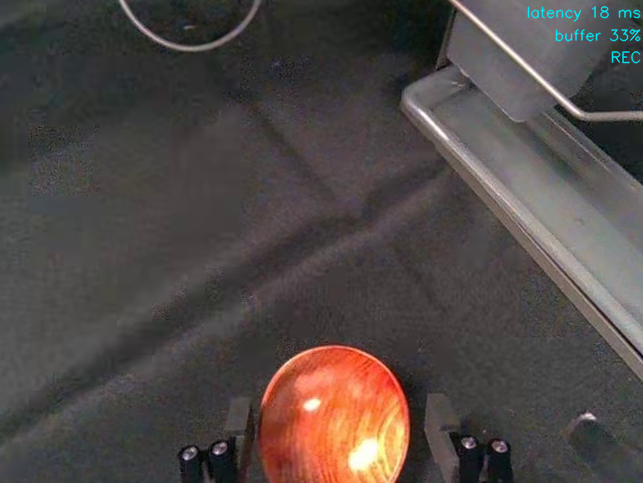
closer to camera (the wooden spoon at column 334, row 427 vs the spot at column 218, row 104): wooden spoon at column 334, row 427
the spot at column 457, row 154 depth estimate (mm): 246
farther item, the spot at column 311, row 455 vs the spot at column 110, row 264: spot at column 110, row 264
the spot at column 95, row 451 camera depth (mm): 209
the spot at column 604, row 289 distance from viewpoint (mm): 214
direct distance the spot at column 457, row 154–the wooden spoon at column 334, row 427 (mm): 159
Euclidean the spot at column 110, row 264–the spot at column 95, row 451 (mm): 103
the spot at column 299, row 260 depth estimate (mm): 246
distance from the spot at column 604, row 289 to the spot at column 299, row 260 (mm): 155
